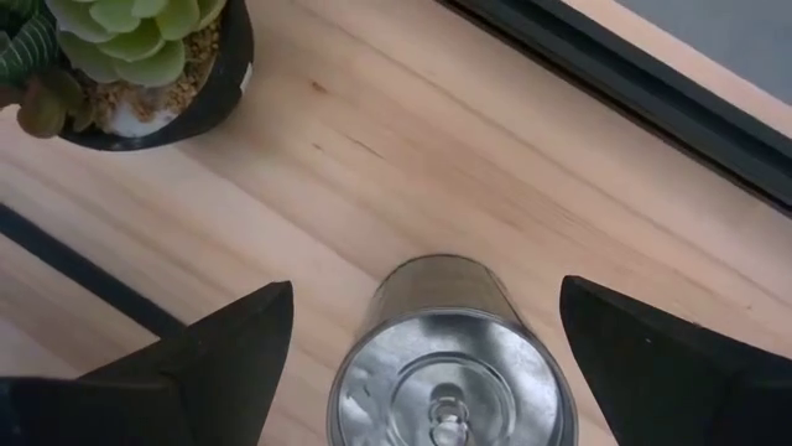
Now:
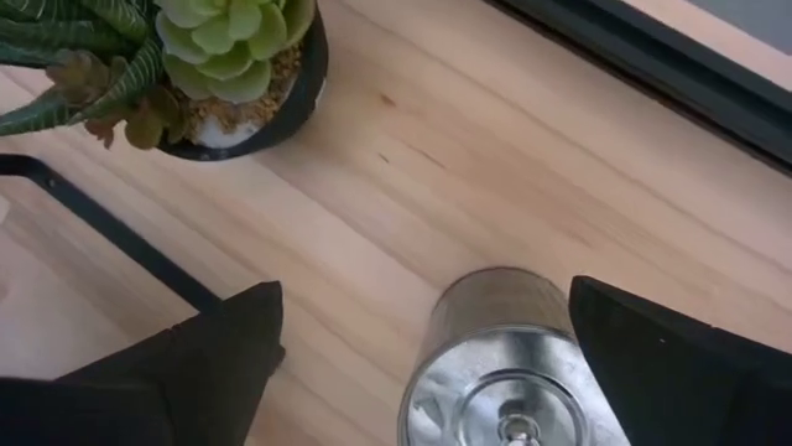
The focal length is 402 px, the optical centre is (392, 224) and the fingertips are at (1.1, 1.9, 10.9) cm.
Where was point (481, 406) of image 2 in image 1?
[412, 389]
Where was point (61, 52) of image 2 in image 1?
out of view
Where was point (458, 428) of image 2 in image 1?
[388, 411]
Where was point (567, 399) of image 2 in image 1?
[497, 383]
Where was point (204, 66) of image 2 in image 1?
[107, 45]
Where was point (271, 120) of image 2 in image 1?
[190, 106]
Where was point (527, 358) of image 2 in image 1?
[461, 342]
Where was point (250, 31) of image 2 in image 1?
[157, 8]
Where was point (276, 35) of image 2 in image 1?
[188, 13]
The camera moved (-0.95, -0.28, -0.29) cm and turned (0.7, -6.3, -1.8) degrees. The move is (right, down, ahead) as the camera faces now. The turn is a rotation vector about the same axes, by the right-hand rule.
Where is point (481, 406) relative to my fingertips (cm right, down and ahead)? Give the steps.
In image 1: (412, 389)
Lens distortion: small
Corrected for the turn = (412, 389) rotated by (-0.7, 6.3, 1.8) degrees = (452, 398)
Shift in x = 452 - 481 = -29 px
Pixels from centre = 452 - 392 = 60 px
Depth = (focal length · move right - pixels from centre · move ahead) / shift = (402 · (-0.95) - 60 · (-0.29)) / (-29) = (-381.9 - (-17.4)) / (-29) = -364.5 / (-29) = 12.6 cm
Right of the camera = (x - centre x) · depth / focal length = (481 - 392) · 12.6 / 402 = 2.8 cm
Down from the camera = (y - centre y) · depth / focal length = (406 - 224) · 12.6 / 402 = 5.7 cm
From the fingertips = (right, down, depth) - fingertips = (2.8, 5.7, 12.6) - (1.1, 1.9, 10.9) = (1.7, 3.8, 1.7) cm
Between the fingers? no
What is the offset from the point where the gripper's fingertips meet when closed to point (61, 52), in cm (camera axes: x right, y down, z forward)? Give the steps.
In image 1: out of view, so can't triangulate
Estimated depth ≈ 13.0 cm
Right of the camera = (x - centre x) · depth / focal length = (61 - 392) · 13.0 / 402 = -10.7 cm
Down from the camera = (y - centre y) · depth / focal length = (52 - 224) · 13.0 / 402 = -5.6 cm
From the fingertips = (right, down, depth) - fingertips = (-10.7, -5.6, 13.0) - (1.1, 1.9, 10.9) = (-11.8, -7.5, 2.1) cm
Between the fingers? no
